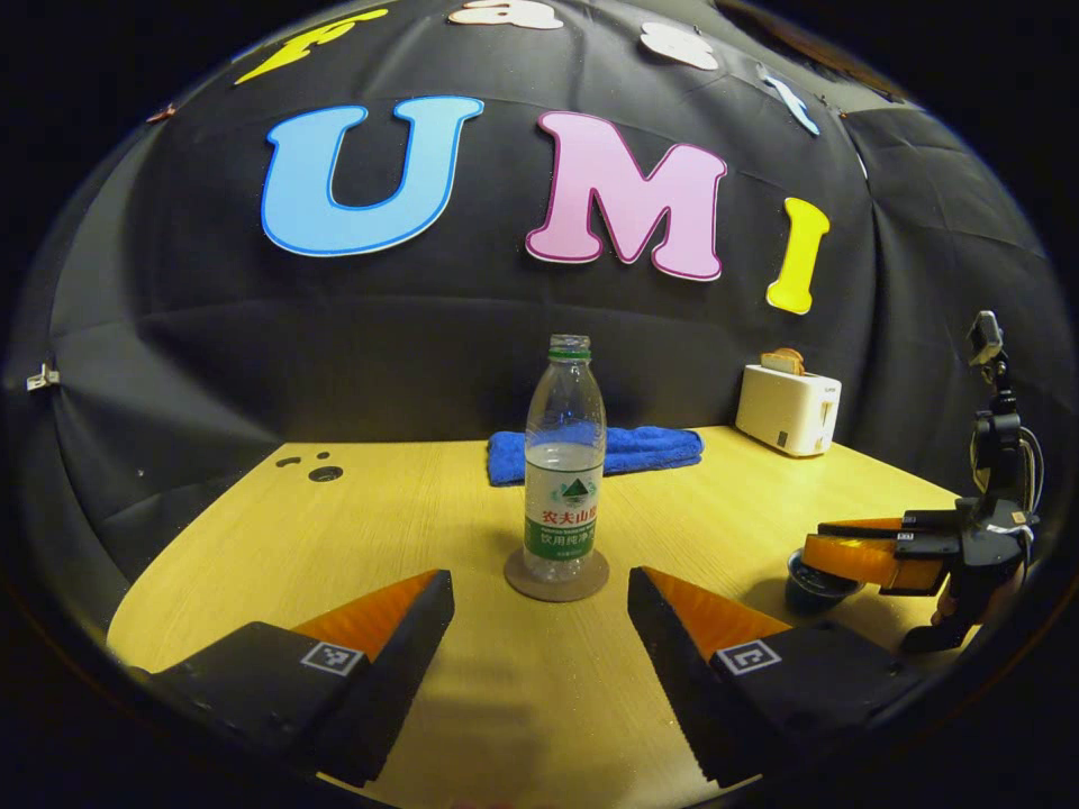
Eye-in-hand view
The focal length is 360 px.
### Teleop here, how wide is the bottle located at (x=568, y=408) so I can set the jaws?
About 5.6 cm, judging by the image.

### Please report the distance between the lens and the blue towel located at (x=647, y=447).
It's roughly 54.5 cm from the lens.

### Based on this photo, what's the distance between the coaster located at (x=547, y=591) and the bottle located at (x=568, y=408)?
~17.9 cm

